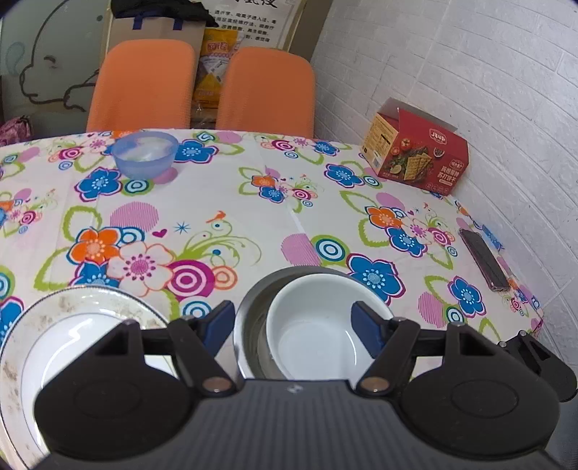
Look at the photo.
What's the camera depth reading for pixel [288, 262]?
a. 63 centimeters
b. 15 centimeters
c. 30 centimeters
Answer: c
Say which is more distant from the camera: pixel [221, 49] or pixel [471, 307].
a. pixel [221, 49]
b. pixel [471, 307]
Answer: a
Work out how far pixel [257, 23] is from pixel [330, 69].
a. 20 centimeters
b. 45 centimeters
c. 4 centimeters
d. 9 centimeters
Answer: b
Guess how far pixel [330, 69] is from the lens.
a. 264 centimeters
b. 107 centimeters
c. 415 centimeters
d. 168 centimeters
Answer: b
